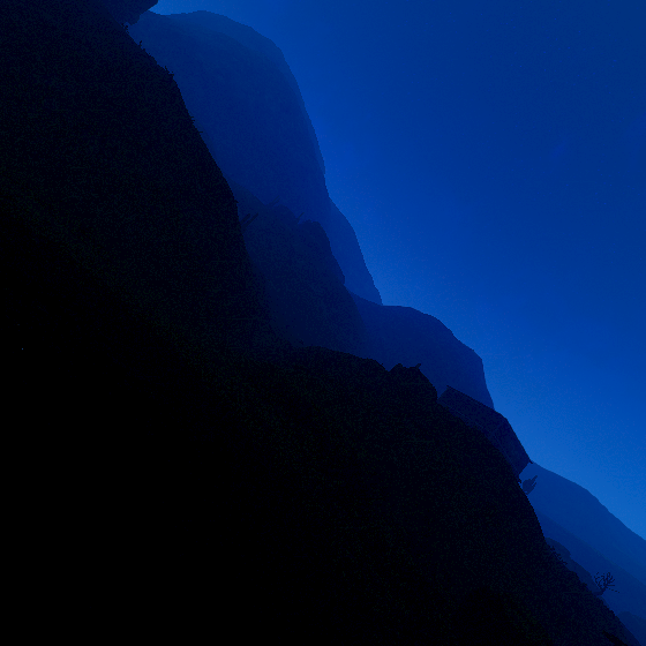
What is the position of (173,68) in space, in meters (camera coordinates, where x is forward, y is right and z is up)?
(75.73, -31.17, 53.14)

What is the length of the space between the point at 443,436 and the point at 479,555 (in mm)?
6827

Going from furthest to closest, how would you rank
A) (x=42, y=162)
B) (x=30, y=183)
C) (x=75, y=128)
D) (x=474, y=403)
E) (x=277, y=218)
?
(x=277, y=218)
(x=474, y=403)
(x=75, y=128)
(x=42, y=162)
(x=30, y=183)

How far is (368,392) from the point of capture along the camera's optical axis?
85.8 feet

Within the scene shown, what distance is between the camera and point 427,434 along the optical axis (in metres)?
24.3

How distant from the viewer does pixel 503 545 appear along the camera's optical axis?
21034mm

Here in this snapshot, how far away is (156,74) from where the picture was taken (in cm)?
2976

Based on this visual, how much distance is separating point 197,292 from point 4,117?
43.0 feet

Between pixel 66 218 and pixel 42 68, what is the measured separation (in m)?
12.0

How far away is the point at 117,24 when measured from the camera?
32749mm

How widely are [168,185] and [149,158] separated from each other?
1990 mm

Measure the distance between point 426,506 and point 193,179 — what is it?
85.0 feet

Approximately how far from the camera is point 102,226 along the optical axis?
2029cm

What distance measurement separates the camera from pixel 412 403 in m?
26.6

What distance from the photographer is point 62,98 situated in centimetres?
2105

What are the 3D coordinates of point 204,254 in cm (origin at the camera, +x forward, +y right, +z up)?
(2632, -846, 492)

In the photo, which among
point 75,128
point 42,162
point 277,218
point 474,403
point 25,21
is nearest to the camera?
point 42,162

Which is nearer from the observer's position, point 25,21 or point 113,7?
point 25,21

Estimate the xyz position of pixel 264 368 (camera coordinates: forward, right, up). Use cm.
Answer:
(2041, -320, -251)

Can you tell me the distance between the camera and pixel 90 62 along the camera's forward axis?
24.0 m

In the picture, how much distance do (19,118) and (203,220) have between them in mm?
10896

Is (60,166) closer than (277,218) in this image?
Yes

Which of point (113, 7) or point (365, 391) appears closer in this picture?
point (365, 391)
